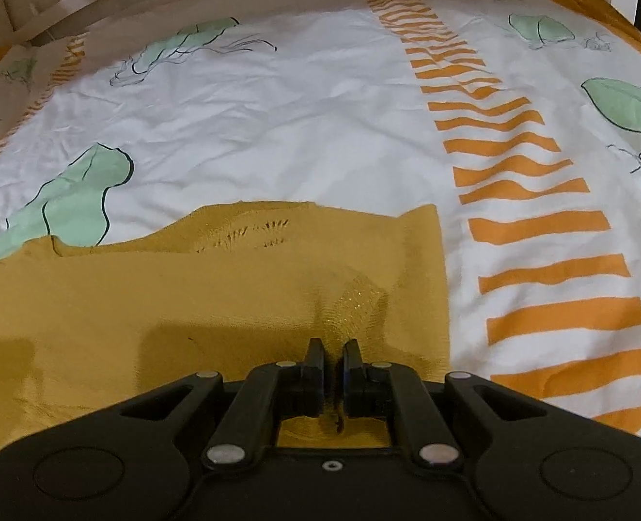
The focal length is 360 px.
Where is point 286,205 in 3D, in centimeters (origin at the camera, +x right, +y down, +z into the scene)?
(-2.2, -3.5, 22.8)

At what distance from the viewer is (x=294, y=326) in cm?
16.7

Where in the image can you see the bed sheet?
(311,107)

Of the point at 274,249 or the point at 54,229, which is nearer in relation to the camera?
the point at 274,249

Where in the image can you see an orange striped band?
[539, 228]

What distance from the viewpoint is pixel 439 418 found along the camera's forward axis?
67 mm

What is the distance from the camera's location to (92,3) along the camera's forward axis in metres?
0.76

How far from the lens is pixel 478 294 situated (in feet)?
0.56

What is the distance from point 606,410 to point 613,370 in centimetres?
2.1

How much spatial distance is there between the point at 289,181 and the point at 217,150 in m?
0.08

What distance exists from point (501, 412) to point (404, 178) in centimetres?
18.2

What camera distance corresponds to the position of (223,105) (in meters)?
0.34

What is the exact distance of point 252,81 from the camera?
1.227 ft

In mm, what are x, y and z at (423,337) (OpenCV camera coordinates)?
(45, 34, 153)

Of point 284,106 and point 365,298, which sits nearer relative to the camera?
point 365,298

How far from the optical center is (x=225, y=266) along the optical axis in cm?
19.9

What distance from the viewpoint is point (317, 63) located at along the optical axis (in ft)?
1.22

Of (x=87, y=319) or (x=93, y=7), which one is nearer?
(x=87, y=319)

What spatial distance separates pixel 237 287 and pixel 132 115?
1.197 feet
